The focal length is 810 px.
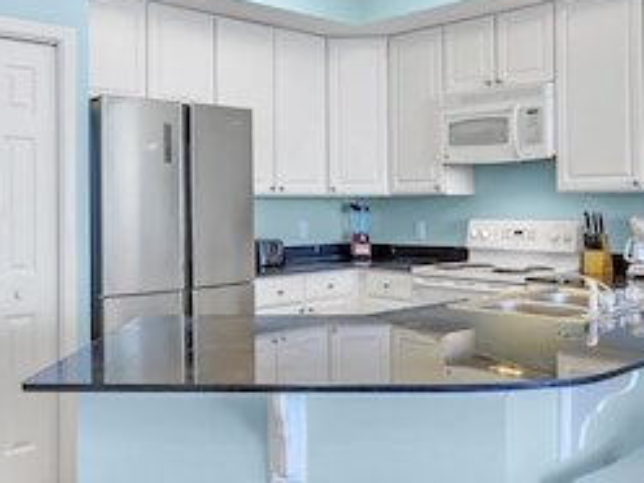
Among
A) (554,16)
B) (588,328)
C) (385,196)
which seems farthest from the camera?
(385,196)

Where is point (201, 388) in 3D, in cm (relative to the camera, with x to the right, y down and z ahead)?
(-24, 29, 164)

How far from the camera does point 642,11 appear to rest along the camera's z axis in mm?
3791

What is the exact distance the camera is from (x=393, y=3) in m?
4.47

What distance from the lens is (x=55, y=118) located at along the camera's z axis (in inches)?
135

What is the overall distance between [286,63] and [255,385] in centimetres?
334

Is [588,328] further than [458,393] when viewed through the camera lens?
Yes

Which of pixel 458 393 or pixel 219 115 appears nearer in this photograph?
pixel 458 393

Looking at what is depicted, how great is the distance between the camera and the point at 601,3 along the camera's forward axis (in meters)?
3.93

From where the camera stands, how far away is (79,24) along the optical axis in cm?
344

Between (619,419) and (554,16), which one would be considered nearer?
(619,419)

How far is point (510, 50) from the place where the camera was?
4341mm

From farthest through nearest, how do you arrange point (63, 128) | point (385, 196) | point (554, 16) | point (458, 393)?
point (385, 196), point (554, 16), point (63, 128), point (458, 393)

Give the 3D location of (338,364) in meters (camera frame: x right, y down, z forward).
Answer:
(0.04, 0.27, 1.83)

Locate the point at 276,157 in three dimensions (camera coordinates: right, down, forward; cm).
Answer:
(-26, -49, 464)

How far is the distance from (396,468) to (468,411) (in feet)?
0.71

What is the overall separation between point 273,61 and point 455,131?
43.7 inches

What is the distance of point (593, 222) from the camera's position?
4230mm

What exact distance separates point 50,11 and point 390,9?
6.28ft

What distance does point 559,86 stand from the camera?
4132 mm

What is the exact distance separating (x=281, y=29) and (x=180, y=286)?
68.5 inches

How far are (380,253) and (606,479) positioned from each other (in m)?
3.53

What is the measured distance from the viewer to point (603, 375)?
1719 millimetres
